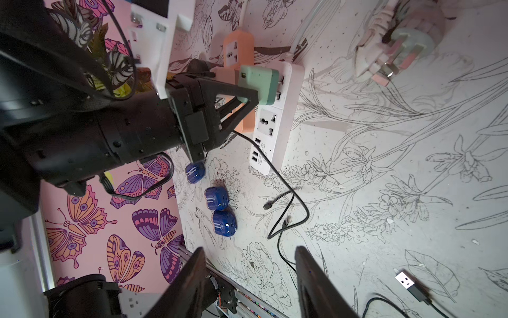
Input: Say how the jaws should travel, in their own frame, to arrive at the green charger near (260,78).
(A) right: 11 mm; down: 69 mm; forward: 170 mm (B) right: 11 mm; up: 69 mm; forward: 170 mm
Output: B
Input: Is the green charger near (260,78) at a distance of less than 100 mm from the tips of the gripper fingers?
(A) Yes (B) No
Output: B
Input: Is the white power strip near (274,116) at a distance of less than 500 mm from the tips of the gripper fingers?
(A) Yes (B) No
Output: A
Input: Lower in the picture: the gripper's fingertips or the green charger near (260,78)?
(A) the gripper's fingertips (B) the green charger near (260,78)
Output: A
